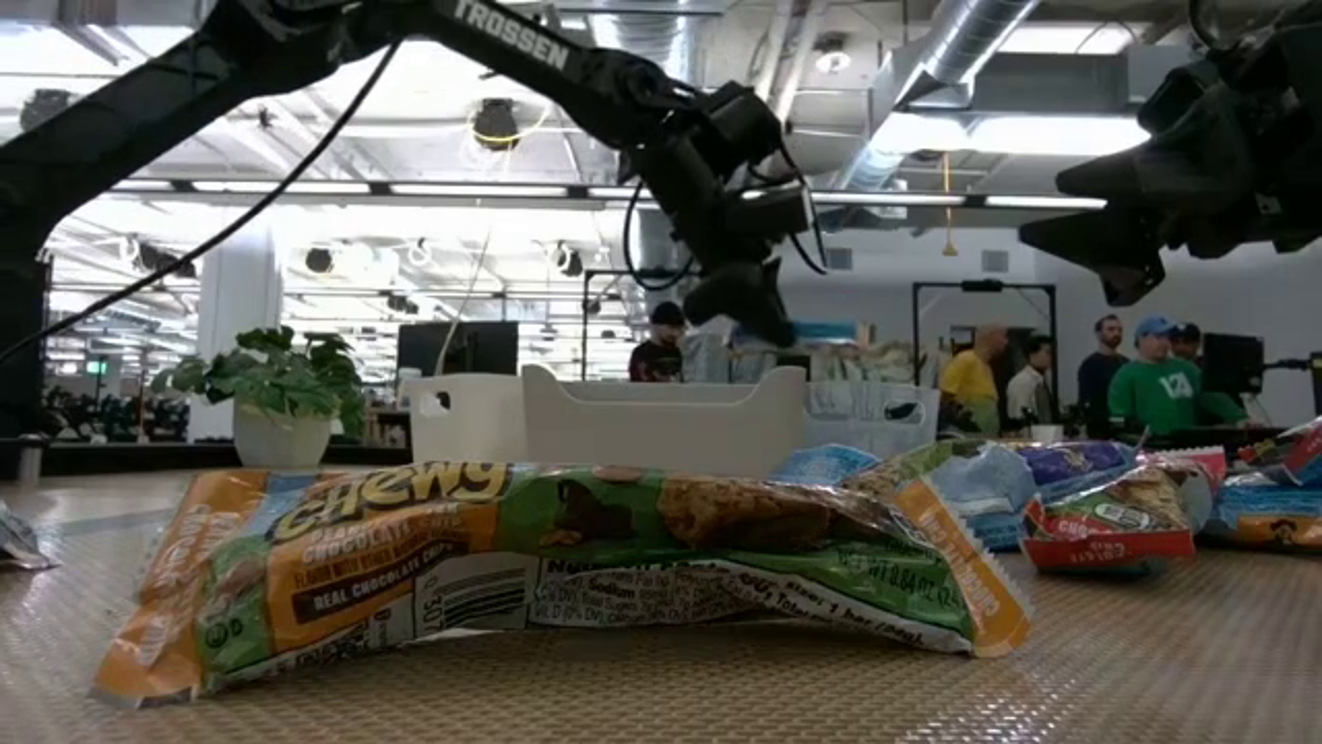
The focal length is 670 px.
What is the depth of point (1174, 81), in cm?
39.1
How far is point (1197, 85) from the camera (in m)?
0.38
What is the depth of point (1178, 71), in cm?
38.3
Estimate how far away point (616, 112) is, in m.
0.55
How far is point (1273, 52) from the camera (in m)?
0.31
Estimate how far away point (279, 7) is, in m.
0.44
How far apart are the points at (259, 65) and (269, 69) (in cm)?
1.2
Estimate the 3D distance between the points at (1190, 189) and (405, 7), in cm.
51.0
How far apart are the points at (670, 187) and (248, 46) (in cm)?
31.0
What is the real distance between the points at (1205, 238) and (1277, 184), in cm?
7.8
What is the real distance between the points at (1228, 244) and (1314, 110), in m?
0.10
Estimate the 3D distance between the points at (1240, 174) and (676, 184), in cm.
36.6
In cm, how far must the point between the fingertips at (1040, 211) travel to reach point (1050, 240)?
2.9
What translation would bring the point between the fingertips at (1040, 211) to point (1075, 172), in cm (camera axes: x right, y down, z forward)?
0.3, -1.4, -2.8
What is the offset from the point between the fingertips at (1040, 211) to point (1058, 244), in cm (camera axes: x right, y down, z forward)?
2.2, 1.5, 1.9
